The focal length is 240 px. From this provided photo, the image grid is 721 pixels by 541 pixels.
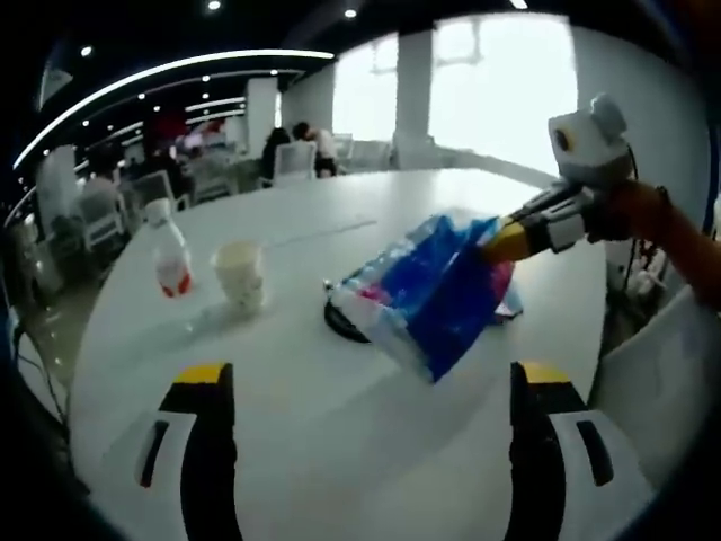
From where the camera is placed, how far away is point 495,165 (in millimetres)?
1978

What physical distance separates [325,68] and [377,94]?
1.811 metres

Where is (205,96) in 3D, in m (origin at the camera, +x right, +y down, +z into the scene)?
(-3.796, -3.892, 3.462)

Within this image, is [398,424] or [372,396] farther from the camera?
[372,396]

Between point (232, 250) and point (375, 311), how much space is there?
0.817 feet

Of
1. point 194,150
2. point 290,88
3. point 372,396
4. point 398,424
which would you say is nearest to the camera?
point 398,424

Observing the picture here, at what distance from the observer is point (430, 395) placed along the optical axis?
20.6 cm

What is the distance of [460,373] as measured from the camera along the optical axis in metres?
0.227

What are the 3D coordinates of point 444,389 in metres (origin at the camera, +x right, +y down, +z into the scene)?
(0.076, 0.126, 0.211)

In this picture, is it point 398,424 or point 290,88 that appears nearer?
point 398,424

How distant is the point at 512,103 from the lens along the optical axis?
1571 mm

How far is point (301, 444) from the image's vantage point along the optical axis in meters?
0.157

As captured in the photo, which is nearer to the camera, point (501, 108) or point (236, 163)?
point (501, 108)

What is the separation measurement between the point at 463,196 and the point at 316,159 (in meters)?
2.100

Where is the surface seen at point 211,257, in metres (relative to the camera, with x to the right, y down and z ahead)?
(-0.334, -0.016, 0.424)

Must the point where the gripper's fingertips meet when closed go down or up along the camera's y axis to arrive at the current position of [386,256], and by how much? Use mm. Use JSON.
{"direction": "up", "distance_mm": 58}

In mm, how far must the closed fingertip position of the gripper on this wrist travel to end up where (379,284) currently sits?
63

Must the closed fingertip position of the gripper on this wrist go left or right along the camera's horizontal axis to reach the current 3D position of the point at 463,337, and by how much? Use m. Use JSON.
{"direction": "right", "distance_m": 0.064}

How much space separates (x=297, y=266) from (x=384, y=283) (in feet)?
0.877

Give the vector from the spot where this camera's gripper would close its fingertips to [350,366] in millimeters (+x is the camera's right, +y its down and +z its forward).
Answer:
(-18, 58, 113)

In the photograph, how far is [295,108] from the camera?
4.603 m

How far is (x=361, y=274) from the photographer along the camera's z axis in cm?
18.3

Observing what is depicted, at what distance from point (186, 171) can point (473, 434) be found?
10.303 feet

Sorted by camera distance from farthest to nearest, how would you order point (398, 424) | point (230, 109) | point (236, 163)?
point (230, 109) → point (236, 163) → point (398, 424)

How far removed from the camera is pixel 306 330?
0.280 m

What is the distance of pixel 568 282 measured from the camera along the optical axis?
0.377 metres

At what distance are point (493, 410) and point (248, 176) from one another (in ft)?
9.968
